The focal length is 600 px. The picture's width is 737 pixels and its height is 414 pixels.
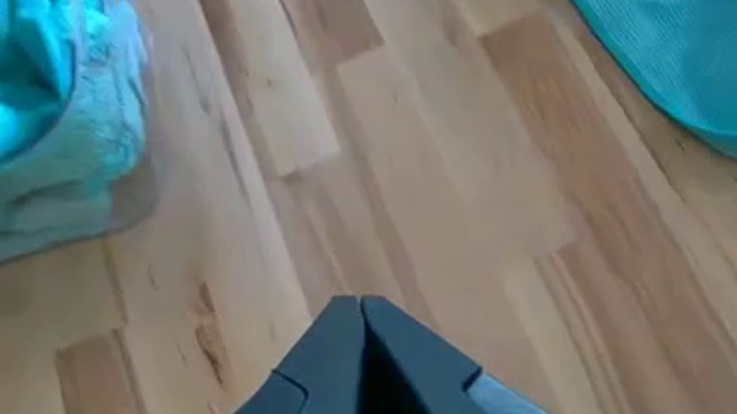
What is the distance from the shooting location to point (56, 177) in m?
0.235

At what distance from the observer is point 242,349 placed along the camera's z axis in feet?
0.930

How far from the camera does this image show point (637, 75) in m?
0.305

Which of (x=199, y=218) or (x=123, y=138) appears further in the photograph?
(x=199, y=218)

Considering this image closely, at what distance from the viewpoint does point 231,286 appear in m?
0.295

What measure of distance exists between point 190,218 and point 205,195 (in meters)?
0.014

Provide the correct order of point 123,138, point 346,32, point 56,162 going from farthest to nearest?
point 346,32, point 123,138, point 56,162

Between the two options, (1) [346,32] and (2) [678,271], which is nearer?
(2) [678,271]

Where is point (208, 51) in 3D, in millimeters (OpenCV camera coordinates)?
(-93, -90, 343)

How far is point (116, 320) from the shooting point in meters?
0.295

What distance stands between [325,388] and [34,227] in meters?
0.264

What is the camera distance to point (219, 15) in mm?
351

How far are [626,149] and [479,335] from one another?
0.112m

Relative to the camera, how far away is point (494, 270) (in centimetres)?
28.4

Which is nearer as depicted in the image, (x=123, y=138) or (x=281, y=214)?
(x=123, y=138)

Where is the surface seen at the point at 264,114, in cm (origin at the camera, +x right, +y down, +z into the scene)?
(-5.7, -5.0, 32.5)

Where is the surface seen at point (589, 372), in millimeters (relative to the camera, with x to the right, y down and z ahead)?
(93, 71, 266)

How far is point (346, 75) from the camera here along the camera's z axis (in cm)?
32.7

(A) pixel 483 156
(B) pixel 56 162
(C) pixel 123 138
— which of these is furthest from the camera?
(A) pixel 483 156

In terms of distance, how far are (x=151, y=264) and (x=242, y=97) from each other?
104 mm

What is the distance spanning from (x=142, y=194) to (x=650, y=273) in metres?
0.252

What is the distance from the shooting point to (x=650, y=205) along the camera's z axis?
28.7cm

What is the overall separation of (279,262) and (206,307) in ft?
0.138
